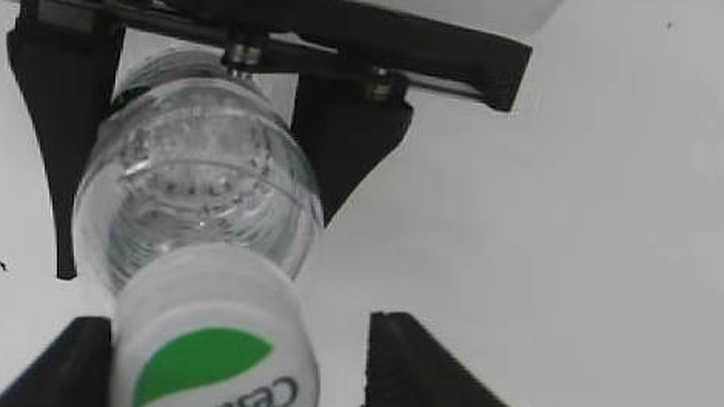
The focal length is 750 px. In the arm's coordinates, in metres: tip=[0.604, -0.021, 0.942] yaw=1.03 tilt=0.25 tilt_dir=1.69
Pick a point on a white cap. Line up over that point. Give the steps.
White cap: pixel (213, 383)
Going straight down, the gripper lands at: (246, 373)
Offset right in the image ~ -0.008 m
Offset up in the image ~ 0.006 m
Image right, in the arm's axes = (cos(yaw), sin(yaw)) = (cos(1.03), sin(1.03)) = (0.515, 0.857)
Image up, in the arm's axes = (-sin(yaw), cos(yaw)) = (-0.857, 0.515)
Move = offset right * image right + offset up * image up = -0.008 * (0.515, 0.857) + 0.006 * (-0.857, 0.515) = (-0.009, -0.004) m
Target = tip + move = (0.604, -0.021) + (-0.009, -0.004) = (0.595, -0.025) m
Length of the move = sqrt((-0.009)**2 + (-0.004)**2) = 0.010 m
Lined up already (within 0.02 m)? 0.010 < 0.02, so yes
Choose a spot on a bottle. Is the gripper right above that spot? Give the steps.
Bottle: pixel (199, 205)
Going straight down, the gripper lands at: (246, 373)
Offset right in the image ~ -0.001 m
Offset up in the image ~ 0.017 m
Image right, in the arm's axes = (cos(yaw), sin(yaw)) = (cos(1.03), sin(1.03)) = (0.515, 0.857)
Image up, in the arm's axes = (-sin(yaw), cos(yaw)) = (-0.857, 0.515)
Move = offset right * image right + offset up * image up = -0.001 * (0.515, 0.857) + 0.017 * (-0.857, 0.515) = (-0.015, 0.008) m
Target = tip + move = (0.604, -0.021) + (-0.015, 0.008) = (0.589, -0.013) m
Length of the move = sqrt((-0.015)**2 + 0.008**2) = 0.017 m
Lined up (within 0.02 m)? 0.017 < 0.02, so yes
